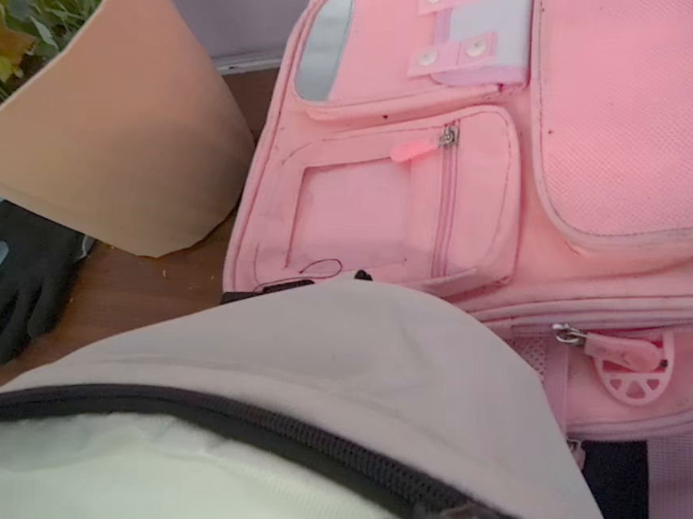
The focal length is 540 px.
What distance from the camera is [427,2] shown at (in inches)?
14.57

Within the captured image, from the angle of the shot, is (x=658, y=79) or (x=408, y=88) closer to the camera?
(x=658, y=79)

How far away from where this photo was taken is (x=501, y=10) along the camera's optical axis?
0.340 meters

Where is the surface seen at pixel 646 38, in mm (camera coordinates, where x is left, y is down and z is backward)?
(-167, -115, -287)

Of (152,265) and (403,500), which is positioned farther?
(152,265)

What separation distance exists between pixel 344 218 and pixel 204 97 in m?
0.166

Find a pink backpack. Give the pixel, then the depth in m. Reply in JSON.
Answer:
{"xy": [640, 112], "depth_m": 0.270}

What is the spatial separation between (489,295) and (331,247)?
0.098 meters

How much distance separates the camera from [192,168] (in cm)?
43.1

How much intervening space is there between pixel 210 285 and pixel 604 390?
31.8cm

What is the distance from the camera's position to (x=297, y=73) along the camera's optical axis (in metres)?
0.388

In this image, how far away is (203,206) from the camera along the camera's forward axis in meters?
0.460

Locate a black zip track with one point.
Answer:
(180, 403)

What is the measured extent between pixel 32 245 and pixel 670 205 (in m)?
0.538

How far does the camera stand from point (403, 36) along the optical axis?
0.369 m

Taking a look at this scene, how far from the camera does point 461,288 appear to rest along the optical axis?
279mm

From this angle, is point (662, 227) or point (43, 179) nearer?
point (662, 227)

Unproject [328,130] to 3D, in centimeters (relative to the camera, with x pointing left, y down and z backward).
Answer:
(1.1, -8.1, -36.3)

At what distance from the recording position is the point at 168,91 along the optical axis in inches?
15.16
